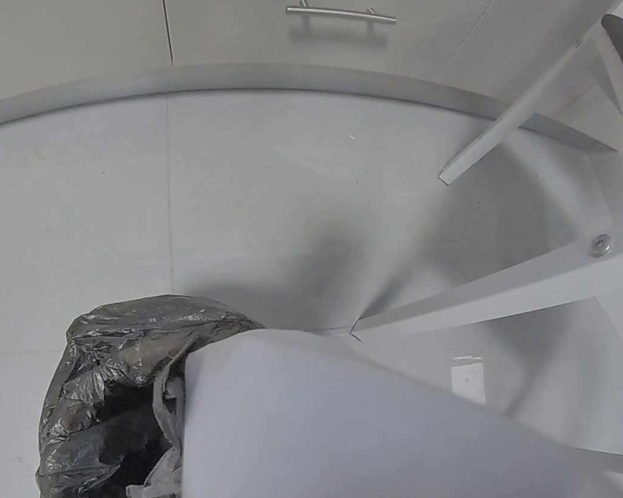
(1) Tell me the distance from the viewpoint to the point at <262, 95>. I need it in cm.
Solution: 58.4
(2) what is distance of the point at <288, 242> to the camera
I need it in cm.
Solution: 49.4
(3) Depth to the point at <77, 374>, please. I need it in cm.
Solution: 15.8
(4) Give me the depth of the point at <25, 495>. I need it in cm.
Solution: 24.0
